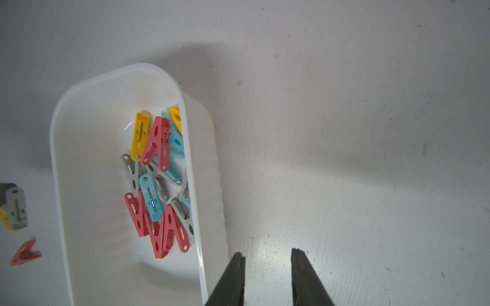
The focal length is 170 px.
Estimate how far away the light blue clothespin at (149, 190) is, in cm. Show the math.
Actual size ≈ 5.4 cm
Edges: (144, 174), (159, 220)
Size in the image = √((159 - 144)² + (220 - 174)²) = 48 px
Distance from the camera = focal length × actual size / size in the image = 170 × 5.4 / 48 = 19.1 cm
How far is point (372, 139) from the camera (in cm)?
15.6
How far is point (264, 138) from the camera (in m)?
0.179
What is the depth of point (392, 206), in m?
0.153
